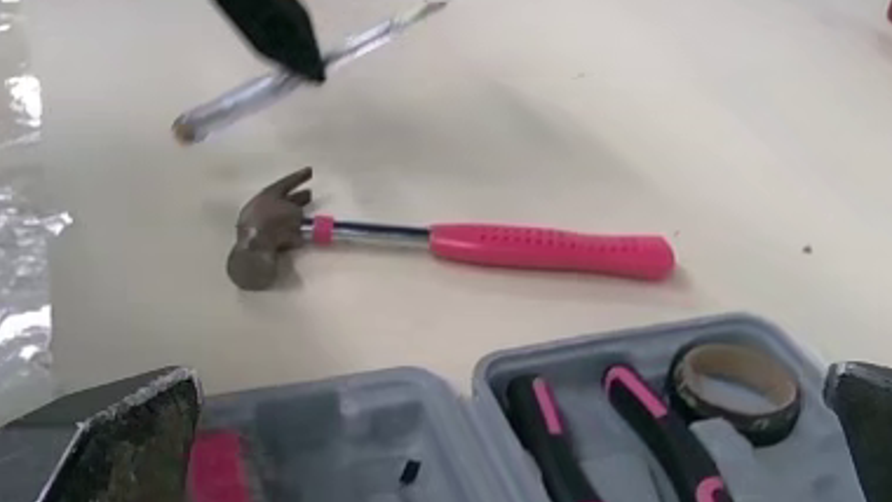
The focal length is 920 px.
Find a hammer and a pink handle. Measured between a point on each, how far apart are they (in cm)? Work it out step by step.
Hammer: pixel (273, 224), depth ≈ 35.9 cm
Pink handle: pixel (482, 245), depth ≈ 37.1 cm
Gap in the image plane ≈ 8.2 cm
Depth gap = 37.1 - 35.9 = 1.2 cm
Straight-line distance = √(gap in the image plane² + depth gap²) = √(8.2² + 1.2²) = 8.3 cm
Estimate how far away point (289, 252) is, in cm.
37.4
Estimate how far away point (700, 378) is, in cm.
30.8
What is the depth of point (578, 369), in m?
0.306
